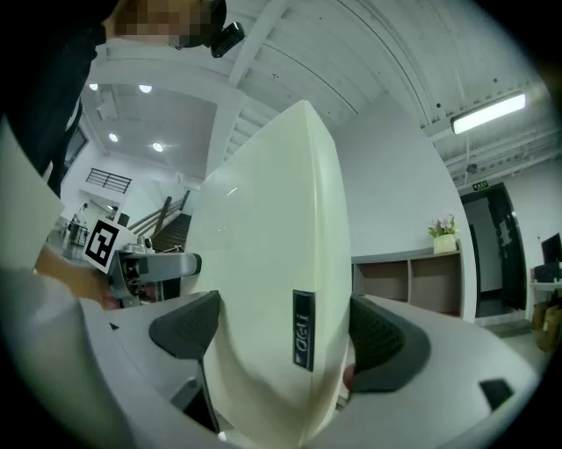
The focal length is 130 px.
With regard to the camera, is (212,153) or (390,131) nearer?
(390,131)

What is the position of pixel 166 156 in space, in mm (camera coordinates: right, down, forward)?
(-3393, -1973, 2920)

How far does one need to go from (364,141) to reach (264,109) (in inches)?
43.32

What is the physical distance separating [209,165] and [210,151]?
0.347 metres

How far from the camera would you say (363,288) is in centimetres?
72.0

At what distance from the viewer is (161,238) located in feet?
11.014

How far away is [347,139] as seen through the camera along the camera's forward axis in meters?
1.253

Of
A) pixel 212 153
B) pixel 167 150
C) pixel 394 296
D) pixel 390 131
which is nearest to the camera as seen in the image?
pixel 394 296

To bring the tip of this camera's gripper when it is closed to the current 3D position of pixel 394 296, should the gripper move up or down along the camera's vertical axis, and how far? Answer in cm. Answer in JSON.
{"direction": "down", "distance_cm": 36.1}

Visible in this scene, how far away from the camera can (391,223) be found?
710mm

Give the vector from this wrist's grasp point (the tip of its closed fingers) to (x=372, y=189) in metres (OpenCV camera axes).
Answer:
(0.707, -0.311, 0.779)

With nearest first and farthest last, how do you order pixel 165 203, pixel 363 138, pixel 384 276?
pixel 384 276
pixel 363 138
pixel 165 203

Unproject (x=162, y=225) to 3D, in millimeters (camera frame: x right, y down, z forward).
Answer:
(-4077, 85, 3614)

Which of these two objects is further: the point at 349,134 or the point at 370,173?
the point at 349,134

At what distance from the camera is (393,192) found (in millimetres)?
728

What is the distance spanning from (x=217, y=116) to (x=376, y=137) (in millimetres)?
1699

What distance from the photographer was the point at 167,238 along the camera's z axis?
3.578m

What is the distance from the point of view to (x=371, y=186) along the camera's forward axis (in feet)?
2.941

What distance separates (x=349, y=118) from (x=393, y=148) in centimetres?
88.4

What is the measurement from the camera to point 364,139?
1.036 m

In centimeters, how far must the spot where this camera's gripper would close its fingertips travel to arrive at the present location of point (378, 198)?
104.1

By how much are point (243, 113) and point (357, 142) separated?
1.445 meters

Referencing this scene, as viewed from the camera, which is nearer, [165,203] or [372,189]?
[372,189]

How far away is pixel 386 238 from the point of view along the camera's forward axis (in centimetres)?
71.2

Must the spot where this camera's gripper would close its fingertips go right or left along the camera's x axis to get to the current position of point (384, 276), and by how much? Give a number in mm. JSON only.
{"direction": "right", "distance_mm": 626}

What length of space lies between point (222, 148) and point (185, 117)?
162.9 centimetres

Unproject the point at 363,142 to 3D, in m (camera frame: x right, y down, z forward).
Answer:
(0.793, -0.790, 1.054)
